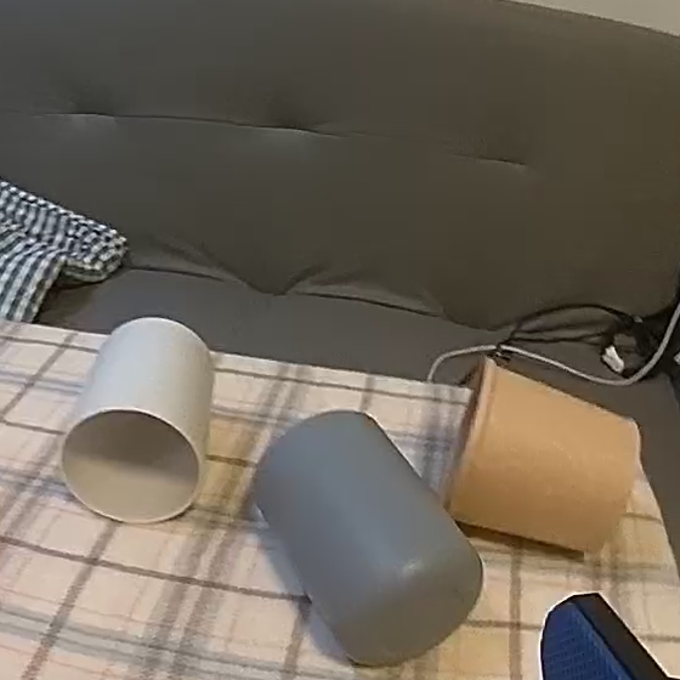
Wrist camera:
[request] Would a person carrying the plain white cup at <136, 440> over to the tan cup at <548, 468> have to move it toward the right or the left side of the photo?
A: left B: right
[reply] B
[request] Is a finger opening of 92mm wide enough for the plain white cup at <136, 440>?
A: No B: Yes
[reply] B
